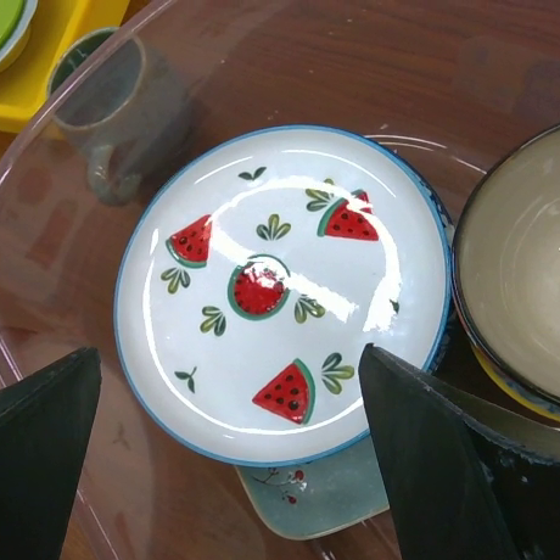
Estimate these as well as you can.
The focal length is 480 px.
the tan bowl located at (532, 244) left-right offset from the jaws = right by 144 millimetres
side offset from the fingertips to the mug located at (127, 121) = left by 65 millimetres
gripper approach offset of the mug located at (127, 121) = 196 millimetres
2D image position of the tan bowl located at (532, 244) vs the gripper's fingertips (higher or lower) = higher
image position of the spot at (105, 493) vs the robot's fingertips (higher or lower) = lower
